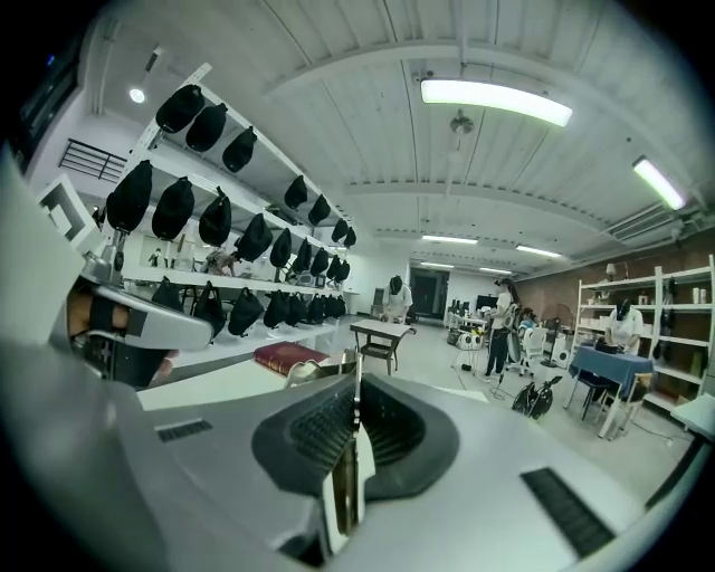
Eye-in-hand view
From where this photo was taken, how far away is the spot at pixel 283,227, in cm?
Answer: 101.6 cm
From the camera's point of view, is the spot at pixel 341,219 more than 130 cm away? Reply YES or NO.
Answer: YES
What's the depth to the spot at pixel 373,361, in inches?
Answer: 100.4 in
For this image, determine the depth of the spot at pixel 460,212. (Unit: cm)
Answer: 287.6 cm
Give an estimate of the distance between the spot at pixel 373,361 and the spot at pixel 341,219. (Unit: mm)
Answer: 2100 mm
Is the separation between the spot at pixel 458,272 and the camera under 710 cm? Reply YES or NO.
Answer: YES
